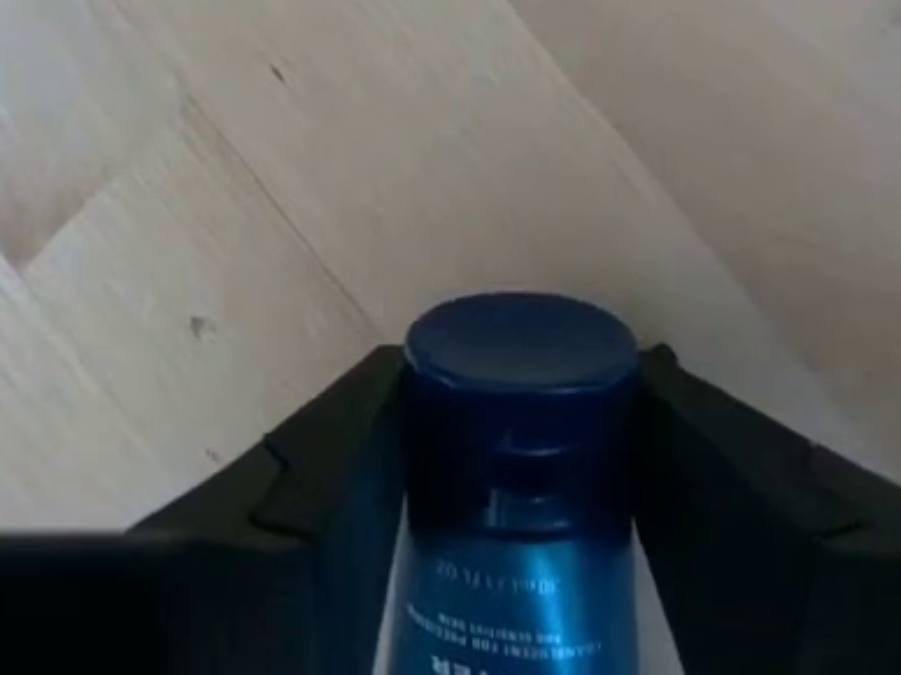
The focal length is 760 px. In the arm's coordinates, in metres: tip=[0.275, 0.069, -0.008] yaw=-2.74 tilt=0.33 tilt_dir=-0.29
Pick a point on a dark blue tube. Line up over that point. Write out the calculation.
Dark blue tube: pixel (522, 359)
Where the gripper would land: (520, 381)
Error right in the image ≈ 0.004 m
Error up in the image ≈ 0.008 m
Image right, in the arm's axes = (cos(yaw), sin(yaw)) = (cos(-2.74), sin(-2.74)) = (-0.920, -0.391)
Image up, in the arm's axes = (-sin(yaw), cos(yaw)) = (0.391, -0.920)
Move = error right · image right + error up · image up = 0.004 · (-0.920, -0.391) + 0.008 · (0.391, -0.920) = (-0.001, -0.009) m
New position = tip + move = (0.275, 0.069) + (-0.001, -0.009) = (0.274, 0.060) m
Length of the move = √((-0.001)² + (-0.009)²) = 0.009 m
Lined up before moving (within 0.02 m)? 0.009 < 0.02, so yes
